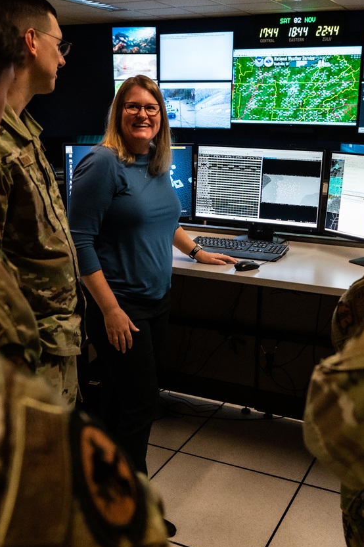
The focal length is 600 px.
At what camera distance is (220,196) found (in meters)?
3.35

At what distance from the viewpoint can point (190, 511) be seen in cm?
240

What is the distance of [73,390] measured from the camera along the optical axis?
188 centimetres

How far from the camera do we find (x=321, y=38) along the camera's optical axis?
236 inches

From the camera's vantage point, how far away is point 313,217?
3.12 m

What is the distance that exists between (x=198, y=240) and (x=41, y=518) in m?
2.81

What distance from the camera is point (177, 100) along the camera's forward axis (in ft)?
22.0

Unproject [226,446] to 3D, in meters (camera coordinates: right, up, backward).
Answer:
(0.22, -0.84, -2.91)

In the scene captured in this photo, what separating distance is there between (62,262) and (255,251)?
5.08ft

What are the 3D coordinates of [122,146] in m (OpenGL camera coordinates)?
(-0.23, 0.49, -2.31)

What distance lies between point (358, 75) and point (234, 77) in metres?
1.31

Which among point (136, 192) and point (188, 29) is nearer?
point (136, 192)

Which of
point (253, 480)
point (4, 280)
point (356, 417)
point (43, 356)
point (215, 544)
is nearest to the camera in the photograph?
point (356, 417)

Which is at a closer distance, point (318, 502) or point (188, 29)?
point (318, 502)

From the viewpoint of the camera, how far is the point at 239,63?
636cm

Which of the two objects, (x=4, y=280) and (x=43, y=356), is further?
(x=43, y=356)

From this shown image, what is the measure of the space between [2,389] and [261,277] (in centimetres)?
223

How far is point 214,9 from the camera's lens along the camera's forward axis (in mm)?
6409

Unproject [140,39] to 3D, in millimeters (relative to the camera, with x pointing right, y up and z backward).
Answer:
(-513, 2879, -7291)

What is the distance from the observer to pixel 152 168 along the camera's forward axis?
2.34m

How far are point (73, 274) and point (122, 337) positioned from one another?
514 mm

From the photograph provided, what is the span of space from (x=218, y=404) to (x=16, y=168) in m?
2.19

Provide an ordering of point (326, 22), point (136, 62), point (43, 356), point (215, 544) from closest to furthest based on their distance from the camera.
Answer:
point (43, 356) → point (215, 544) → point (326, 22) → point (136, 62)
